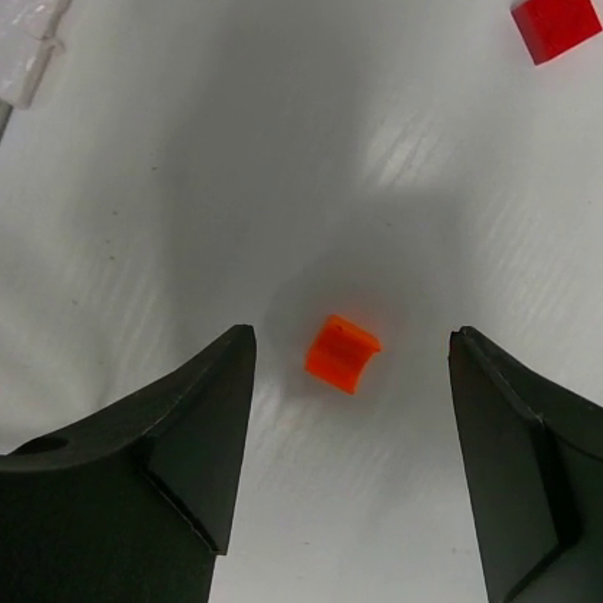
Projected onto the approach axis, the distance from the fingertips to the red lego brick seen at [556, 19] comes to 5.8 centimetres.
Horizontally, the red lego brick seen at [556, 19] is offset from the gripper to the right.
